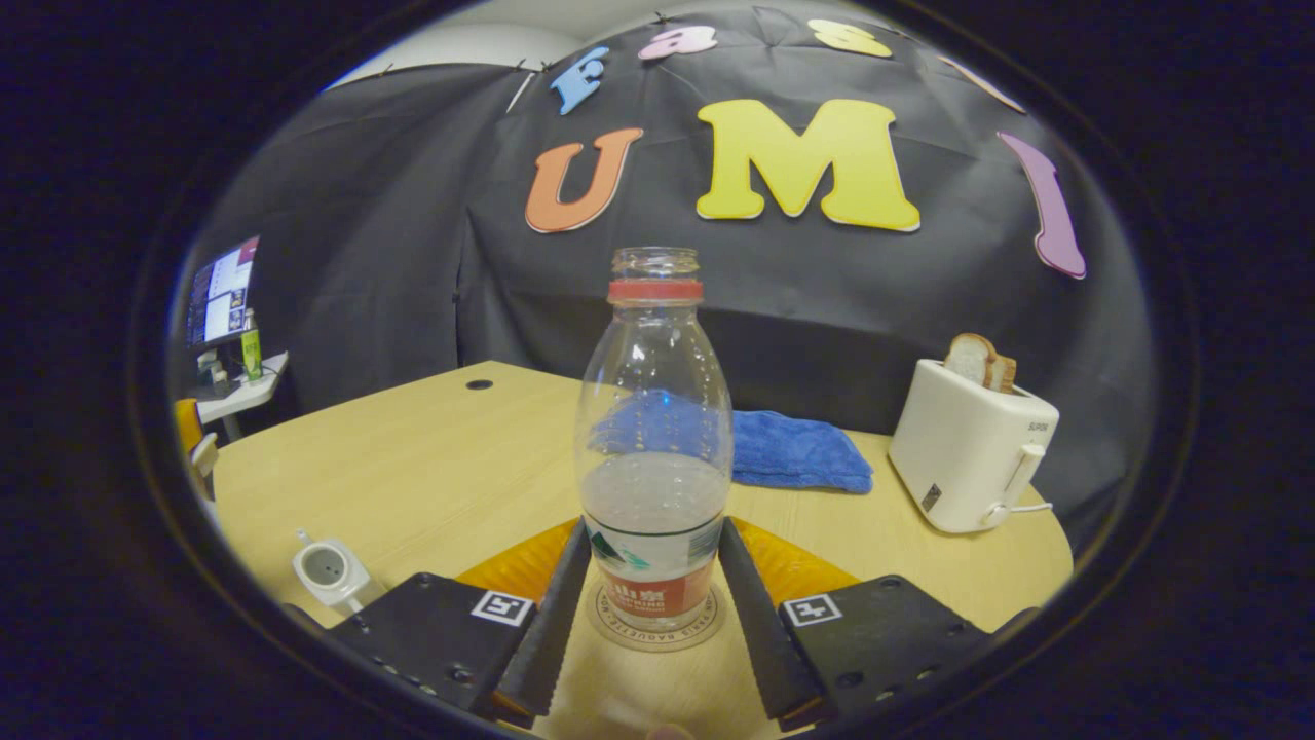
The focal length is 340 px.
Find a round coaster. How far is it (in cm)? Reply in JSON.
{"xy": [632, 638], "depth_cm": 13.9}
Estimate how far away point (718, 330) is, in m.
0.510
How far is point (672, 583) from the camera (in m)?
0.120
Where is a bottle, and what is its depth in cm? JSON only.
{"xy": [654, 399], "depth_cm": 9.7}
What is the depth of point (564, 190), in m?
0.629
